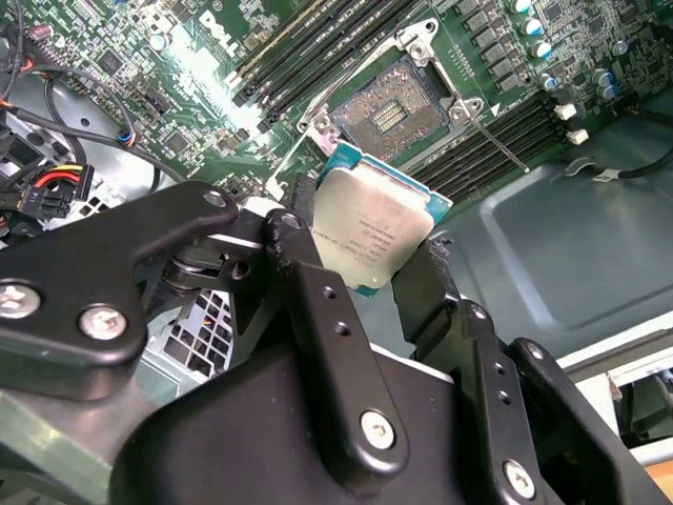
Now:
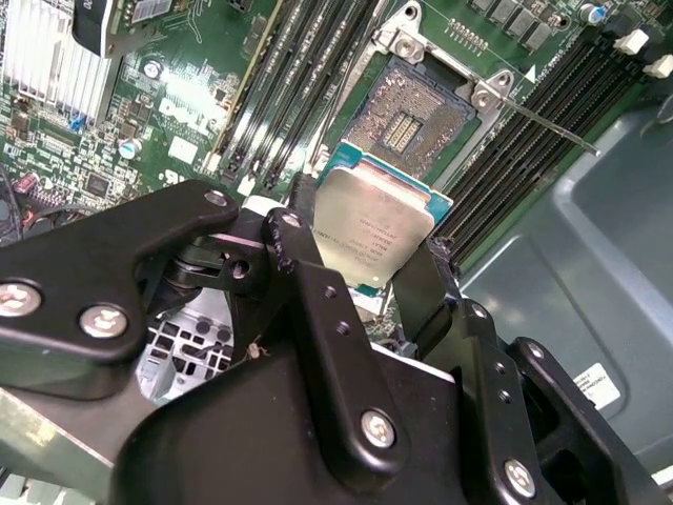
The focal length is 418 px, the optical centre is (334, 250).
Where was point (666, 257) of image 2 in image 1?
[543, 262]
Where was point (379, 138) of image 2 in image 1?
[371, 114]
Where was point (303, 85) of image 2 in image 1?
[329, 49]
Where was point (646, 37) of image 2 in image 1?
[575, 111]
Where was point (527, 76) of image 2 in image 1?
[492, 109]
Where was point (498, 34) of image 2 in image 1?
[484, 69]
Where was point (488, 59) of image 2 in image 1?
[470, 85]
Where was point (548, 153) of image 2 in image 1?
[488, 172]
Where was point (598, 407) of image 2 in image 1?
hidden
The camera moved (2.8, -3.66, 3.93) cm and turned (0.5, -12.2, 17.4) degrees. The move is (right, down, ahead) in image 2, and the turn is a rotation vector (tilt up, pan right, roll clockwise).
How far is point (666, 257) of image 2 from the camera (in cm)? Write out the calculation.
Same point in image 1: (543, 262)
Lens distortion: small
Without the rotation = (543, 262) rotated by (-0.5, 12.2, -17.4) degrees = (661, 181)
Parallax in y = 181 - 257 = -76 px
Pixels from centre = 181 - 250 = -69 px
Depth = (focal length × move down - pixels from centre × move ahead) / parallax = (418 × (-3.66) - (-69) × 3.93) / (-76) = (-1529.88 - (-271.17)) / (-76) = -1258.71 / (-76) = 16.6 cm
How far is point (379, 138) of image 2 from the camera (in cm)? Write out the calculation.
Same point in image 1: (371, 114)
Lens distortion: small
Without the rotation = (371, 114) rotated by (-0.5, 12.2, -17.4) degrees = (418, 95)
Parallax in y = 95 - 138 = -43 px
Pixels from centre = 95 - 250 = -155 px
Depth = (focal length × move down - pixels from centre × move ahead) / parallax = (418 × (-3.66) - (-155) × 3.93) / (-43) = (-1529.88 - (-609.15)) / (-43) = -920.73 / (-43) = 21.4 cm
